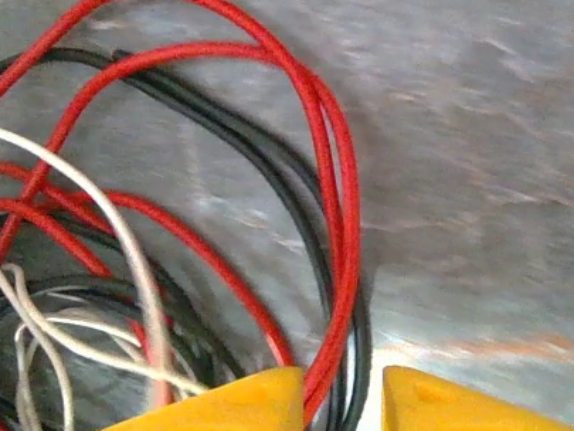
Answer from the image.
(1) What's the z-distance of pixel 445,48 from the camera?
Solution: 0.107 m
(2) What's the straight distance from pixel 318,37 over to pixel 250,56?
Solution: 0.015 m
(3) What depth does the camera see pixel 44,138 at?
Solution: 0.148 m
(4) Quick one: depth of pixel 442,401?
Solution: 0.076 m
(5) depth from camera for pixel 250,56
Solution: 0.119 m
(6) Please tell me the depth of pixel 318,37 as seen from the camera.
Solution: 0.116 m
